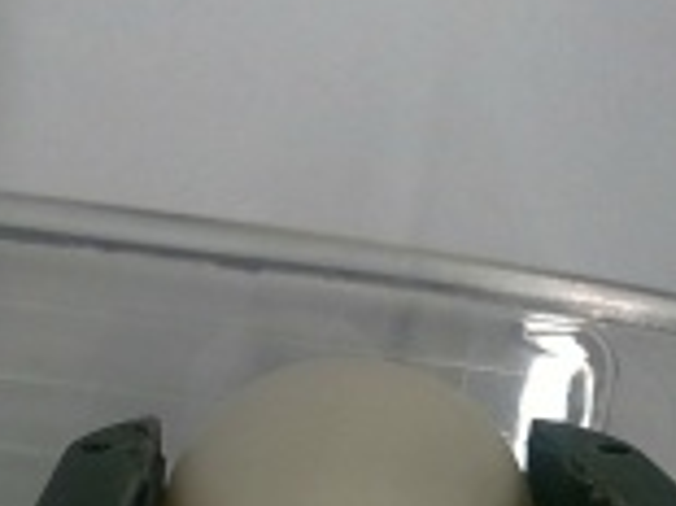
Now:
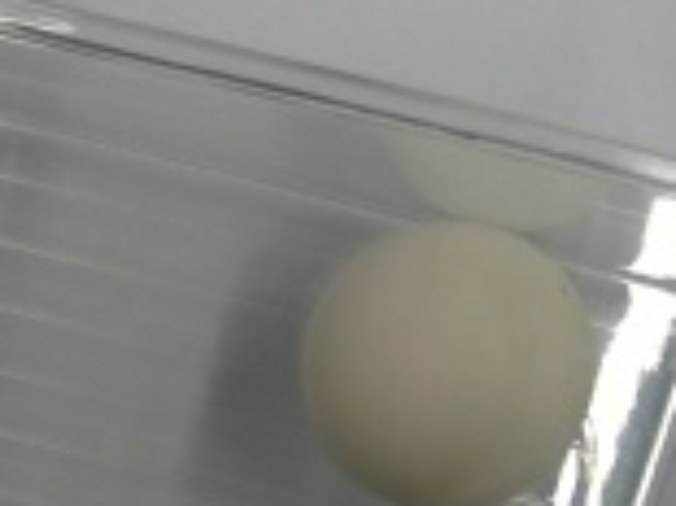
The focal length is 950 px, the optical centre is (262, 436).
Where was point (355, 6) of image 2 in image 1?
[185, 40]
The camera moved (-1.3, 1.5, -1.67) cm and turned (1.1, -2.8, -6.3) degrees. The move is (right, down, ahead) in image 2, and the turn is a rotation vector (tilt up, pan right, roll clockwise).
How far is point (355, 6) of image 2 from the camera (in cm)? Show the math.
In image 1: (185, 40)
Lens distortion: small
With the camera's turn undone = (185, 40) rotated by (-1.1, 2.8, 6.3) degrees = (274, 58)
Parallax in x = 274 - 355 = -81 px
Pixels from centre = 274 - 262 = 12 px
Depth = (focal length × move right - pixels from centre × move ahead) / parallax = (950 × (-1.3) - 12 × (-1.67)) / (-81) = (-1235 - (-20.04)) / (-81) = -1214.96 / (-81) = 15.0 cm
